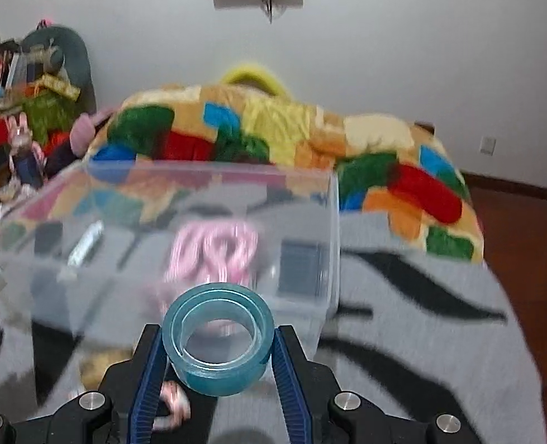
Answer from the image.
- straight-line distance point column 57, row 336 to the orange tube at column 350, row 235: not in the image
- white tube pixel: column 86, row 244
